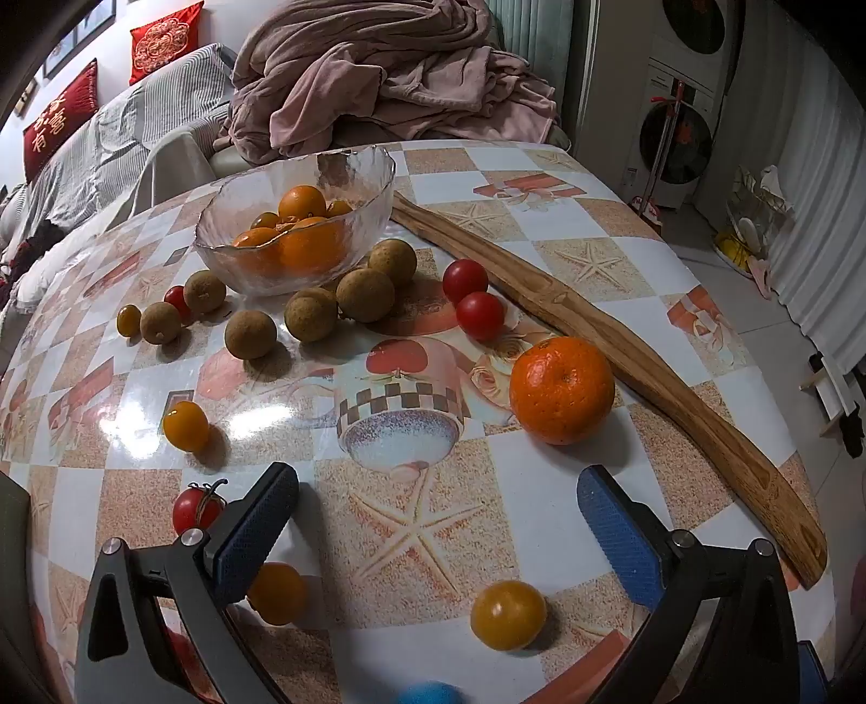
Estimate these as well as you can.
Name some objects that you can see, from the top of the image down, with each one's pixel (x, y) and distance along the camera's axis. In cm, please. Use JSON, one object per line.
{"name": "clear glass bowl", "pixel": [313, 255], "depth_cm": 14.0}
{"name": "brown longan fruit", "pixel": [395, 258], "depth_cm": 15.5}
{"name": "red cherry tomato", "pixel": [462, 278], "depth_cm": 14.9}
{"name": "brown longan fruit", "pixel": [204, 292], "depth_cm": 15.2}
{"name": "brown longan fruit", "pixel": [366, 295], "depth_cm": 14.3}
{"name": "red cherry tomato", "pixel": [174, 296], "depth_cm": 15.3}
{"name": "brown longan fruit", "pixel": [310, 314], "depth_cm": 13.4}
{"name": "red cherry tomato", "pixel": [480, 315], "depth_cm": 13.9}
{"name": "brown longan fruit", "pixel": [161, 323], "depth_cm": 13.8}
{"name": "brown longan fruit", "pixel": [249, 334], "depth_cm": 13.1}
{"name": "yellow cherry tomato", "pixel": [185, 426], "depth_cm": 10.5}
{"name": "red cherry tomato", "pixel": [185, 507], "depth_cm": 8.3}
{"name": "yellow cherry tomato", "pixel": [278, 592], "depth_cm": 7.5}
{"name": "yellow cherry tomato", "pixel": [507, 615], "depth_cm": 7.1}

